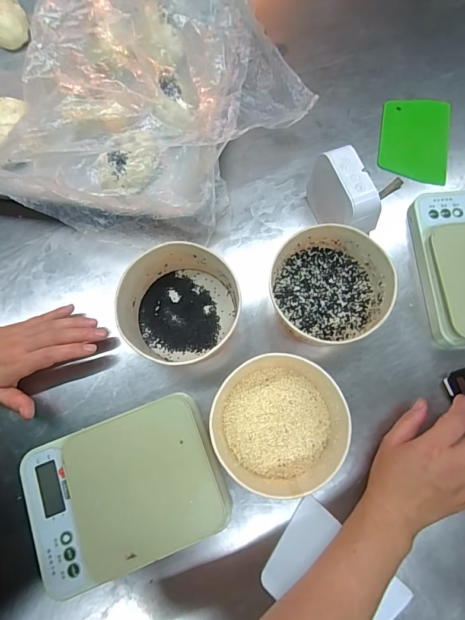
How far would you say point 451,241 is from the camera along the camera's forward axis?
1.397 ft

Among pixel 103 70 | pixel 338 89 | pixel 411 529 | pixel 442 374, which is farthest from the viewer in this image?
pixel 338 89

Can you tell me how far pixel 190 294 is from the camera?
44.3cm

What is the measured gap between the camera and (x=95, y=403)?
16.60 inches

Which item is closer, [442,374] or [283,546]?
[283,546]

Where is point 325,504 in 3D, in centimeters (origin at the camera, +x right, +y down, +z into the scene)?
(9.9, 20.7, 38.2)

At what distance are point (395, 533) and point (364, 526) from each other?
0.03 meters

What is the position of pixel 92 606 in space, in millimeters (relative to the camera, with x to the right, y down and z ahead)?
(-144, 305, 376)

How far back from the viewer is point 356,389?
411 millimetres

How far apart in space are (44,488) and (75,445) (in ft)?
0.18

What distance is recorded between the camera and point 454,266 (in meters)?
0.42

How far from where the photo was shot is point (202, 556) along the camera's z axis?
373mm

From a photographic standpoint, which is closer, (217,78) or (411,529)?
(411,529)

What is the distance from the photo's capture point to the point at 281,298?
42.0 cm

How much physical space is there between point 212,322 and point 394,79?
0.45 meters

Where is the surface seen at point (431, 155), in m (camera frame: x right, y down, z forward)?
(0.274, -0.213, 0.489)

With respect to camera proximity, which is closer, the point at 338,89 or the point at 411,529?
the point at 411,529

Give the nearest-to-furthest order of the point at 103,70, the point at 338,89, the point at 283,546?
the point at 283,546 < the point at 103,70 < the point at 338,89

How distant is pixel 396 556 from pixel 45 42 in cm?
69.0

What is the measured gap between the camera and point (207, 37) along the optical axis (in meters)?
0.48

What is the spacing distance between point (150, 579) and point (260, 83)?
1.909 feet

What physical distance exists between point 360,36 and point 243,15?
197mm

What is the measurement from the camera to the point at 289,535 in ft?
1.22
